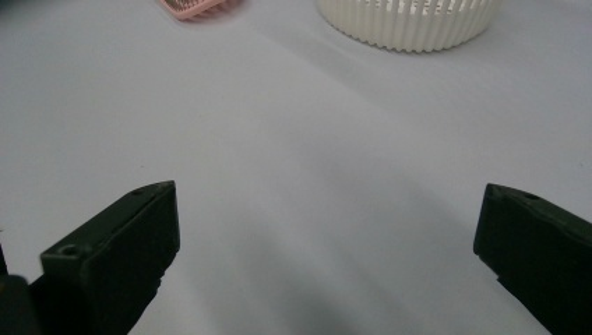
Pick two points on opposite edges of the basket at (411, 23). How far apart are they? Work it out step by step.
Actual size ≈ 11.4 cm
Edge pixels: (333, 26), (487, 26)
Size in the image = 487 - 333 = 154 px
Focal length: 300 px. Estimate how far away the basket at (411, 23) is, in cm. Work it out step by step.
Depth = focal length * actual size / size in the image = 300 * 11.4 / 154 = 22.2 cm
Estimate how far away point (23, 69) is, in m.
0.273
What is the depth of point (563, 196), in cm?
15.0
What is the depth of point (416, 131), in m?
0.183
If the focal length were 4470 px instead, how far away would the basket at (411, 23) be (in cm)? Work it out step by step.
Depth = focal length * actual size / size in the image = 4470 * 11.4 / 154 = 330.9 cm
